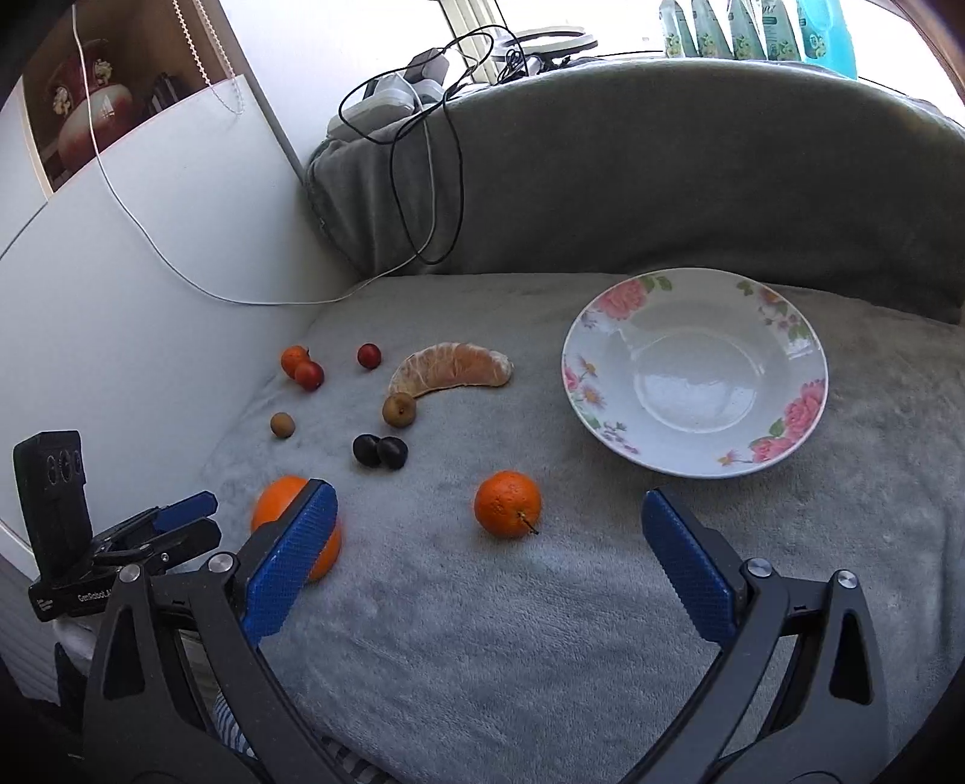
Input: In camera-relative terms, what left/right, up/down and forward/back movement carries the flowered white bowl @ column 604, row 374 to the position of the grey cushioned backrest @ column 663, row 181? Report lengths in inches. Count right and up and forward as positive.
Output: 3.0, 6.6, 1.0
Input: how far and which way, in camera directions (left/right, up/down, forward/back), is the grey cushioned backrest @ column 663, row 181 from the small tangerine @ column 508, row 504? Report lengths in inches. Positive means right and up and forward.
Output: 5.6, 9.2, 2.9
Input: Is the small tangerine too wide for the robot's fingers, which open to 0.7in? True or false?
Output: true
